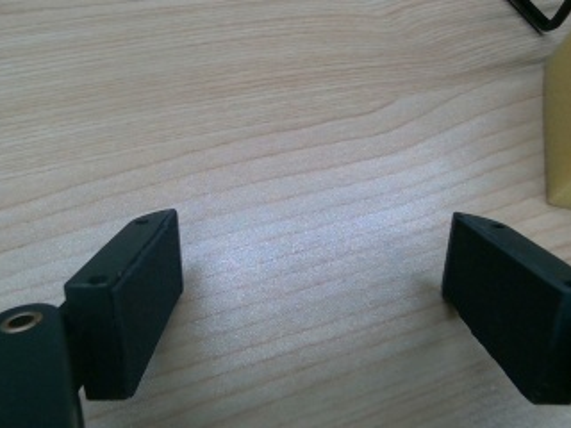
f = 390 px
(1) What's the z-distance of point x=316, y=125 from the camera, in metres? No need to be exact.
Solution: 0.13
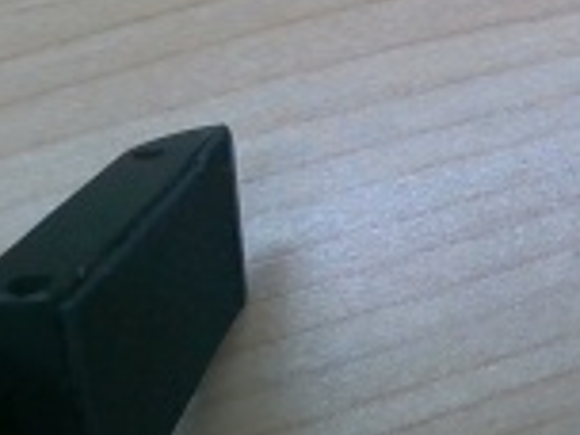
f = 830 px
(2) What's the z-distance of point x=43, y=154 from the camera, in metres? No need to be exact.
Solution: 0.12
